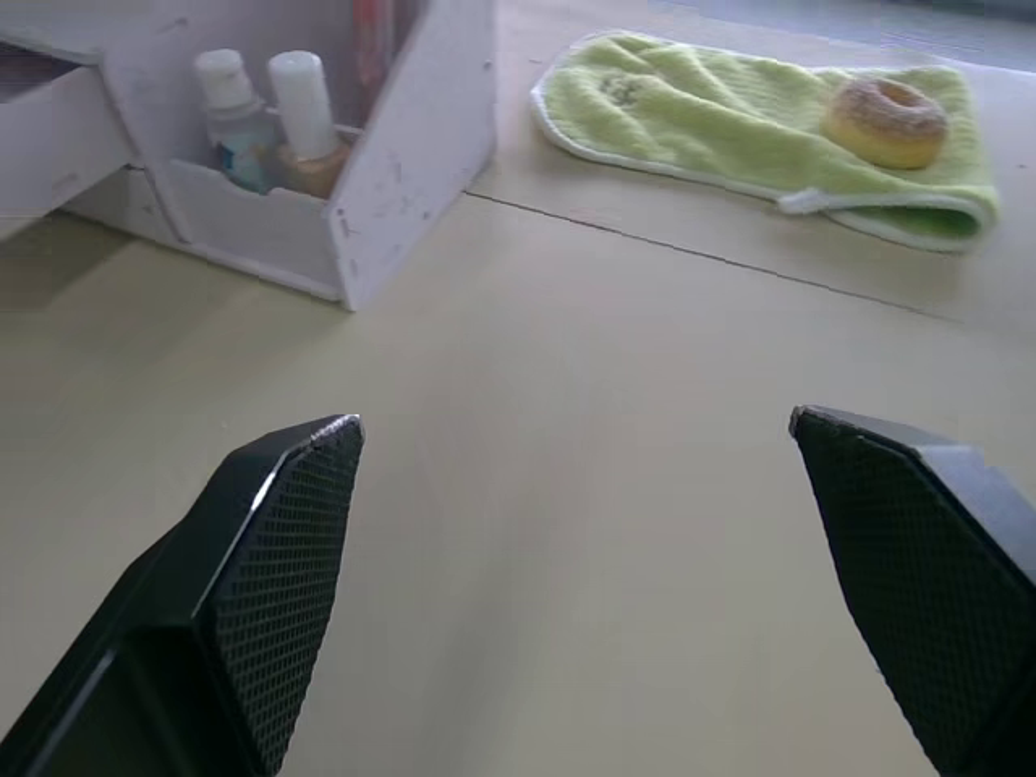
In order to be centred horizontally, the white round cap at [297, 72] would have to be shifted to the right.
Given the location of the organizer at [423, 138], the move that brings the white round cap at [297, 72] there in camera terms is 1.9 in right, 0.3 in down and 2.5 in forward.
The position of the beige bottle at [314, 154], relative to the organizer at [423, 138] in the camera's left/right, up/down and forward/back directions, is 1.9 in left, 0.9 in down and 1.5 in back.
